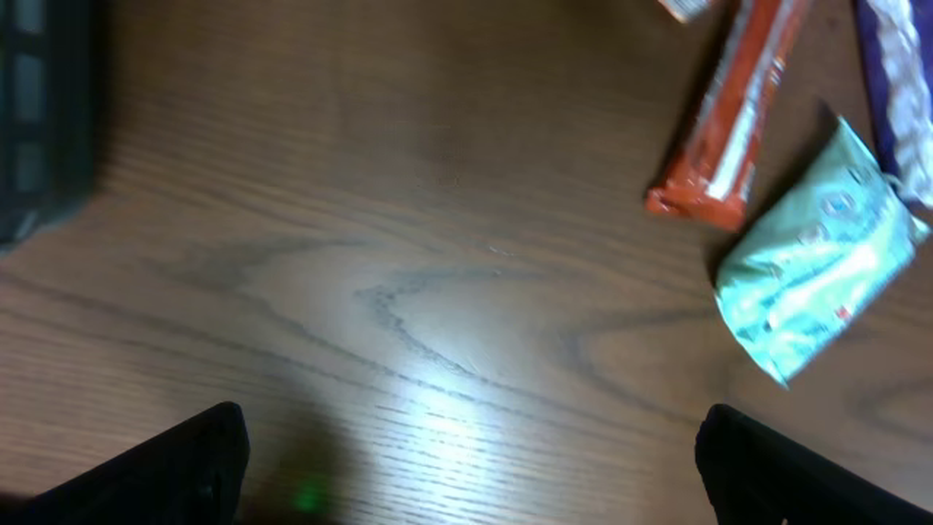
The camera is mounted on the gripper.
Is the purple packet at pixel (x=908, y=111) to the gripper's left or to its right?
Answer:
Right.
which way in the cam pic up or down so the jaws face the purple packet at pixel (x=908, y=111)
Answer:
Up.
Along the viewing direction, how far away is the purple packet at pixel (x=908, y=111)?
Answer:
23.2 cm.
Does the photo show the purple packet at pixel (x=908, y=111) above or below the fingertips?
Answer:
Above.
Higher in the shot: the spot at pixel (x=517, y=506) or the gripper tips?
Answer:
The gripper tips.
